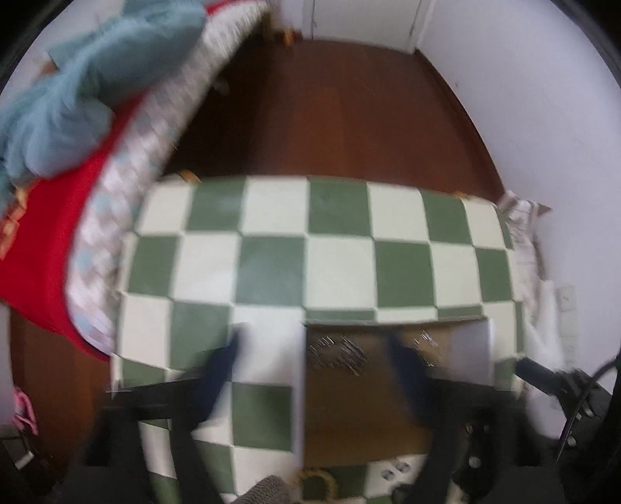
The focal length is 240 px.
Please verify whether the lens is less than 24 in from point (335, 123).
nope
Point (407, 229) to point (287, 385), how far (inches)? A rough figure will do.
9
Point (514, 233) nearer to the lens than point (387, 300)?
nope
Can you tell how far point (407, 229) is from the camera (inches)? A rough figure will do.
11
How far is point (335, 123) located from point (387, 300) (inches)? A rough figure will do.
37
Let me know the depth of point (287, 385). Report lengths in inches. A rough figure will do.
9
